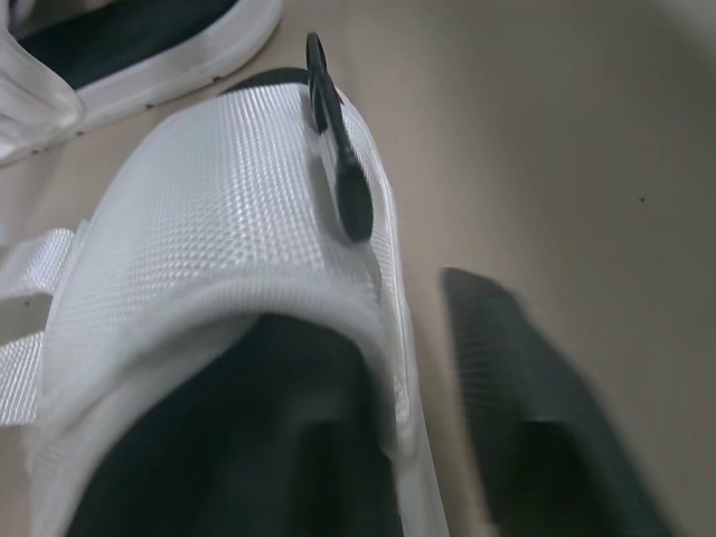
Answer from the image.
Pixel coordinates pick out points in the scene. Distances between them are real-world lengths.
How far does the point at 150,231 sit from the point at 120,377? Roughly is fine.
3 cm
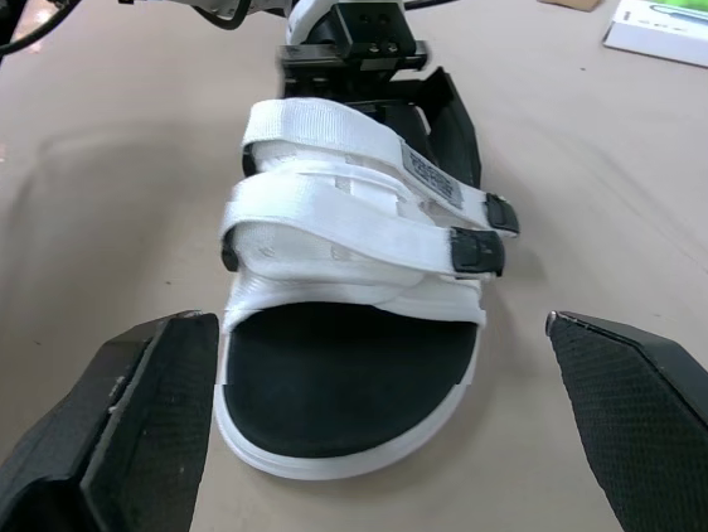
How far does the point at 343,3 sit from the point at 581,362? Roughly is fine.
20 cm
